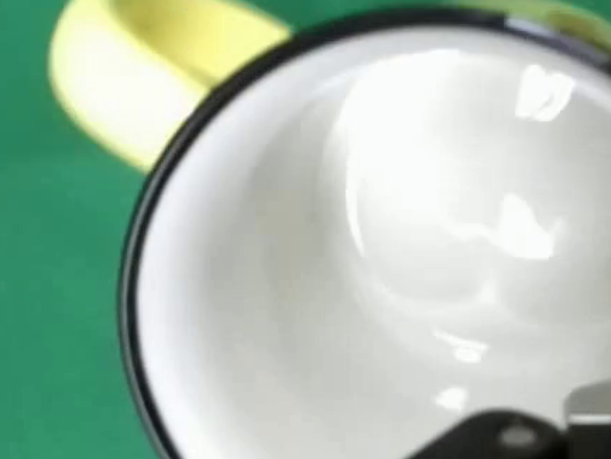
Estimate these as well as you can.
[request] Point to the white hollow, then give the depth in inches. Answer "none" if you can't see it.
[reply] [414, 302], 8.1 in
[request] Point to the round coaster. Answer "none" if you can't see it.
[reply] none
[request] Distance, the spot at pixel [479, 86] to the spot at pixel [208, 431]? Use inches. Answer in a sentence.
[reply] The distance of the spot at pixel [479, 86] from the spot at pixel [208, 431] is about 3.1 in.
